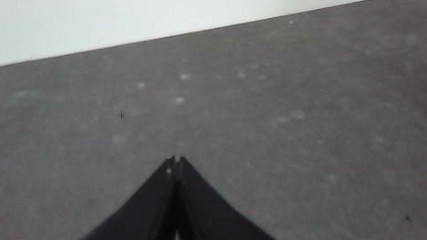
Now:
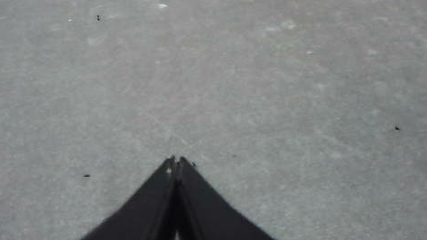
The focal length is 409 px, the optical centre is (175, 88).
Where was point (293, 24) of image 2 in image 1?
[302, 114]
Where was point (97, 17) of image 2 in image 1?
[121, 114]
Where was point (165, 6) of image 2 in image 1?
[182, 101]
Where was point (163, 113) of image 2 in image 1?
hidden
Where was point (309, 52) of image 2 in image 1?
[319, 142]
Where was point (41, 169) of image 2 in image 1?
out of view
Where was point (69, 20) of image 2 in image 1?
[95, 119]
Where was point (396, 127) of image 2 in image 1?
[407, 217]
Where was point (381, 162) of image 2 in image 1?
out of view
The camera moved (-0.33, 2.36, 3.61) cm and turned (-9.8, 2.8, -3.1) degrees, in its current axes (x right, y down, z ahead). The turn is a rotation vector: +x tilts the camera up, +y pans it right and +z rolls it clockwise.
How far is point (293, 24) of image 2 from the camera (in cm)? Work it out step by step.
In image 1: (302, 114)
Lens distortion: small
With the camera's turn undone = (302, 114) rotated by (9.8, -2.8, 3.1) degrees = (281, 50)
Disparity in y = 50 - 24 = 26 px
Pixels from centre = 50 - 88 = -38 px
Depth = (focal length * move down - pixels from centre * move ahead) / disparity = (409 * 2.36 - (-38) * 3.61) / 26 = (965.24 - (-137.18)) / 26 = 1102.42 / 26 = 42.4 cm
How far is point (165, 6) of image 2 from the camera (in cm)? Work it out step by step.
In image 1: (182, 101)
Lens distortion: small
With the camera's turn undone = (182, 101) rotated by (9.8, -2.8, 3.1) degrees = (163, 30)
Disparity in y = 30 - 6 = 24 px
Pixels from centre = 30 - 88 = -58 px
Depth = (focal length * move down - pixels from centre * move ahead) / disparity = (409 * 2.36 - (-58) * 3.61) / 24 = (965.24 - (-209.38)) / 24 = 1174.62 / 24 = 48.9 cm
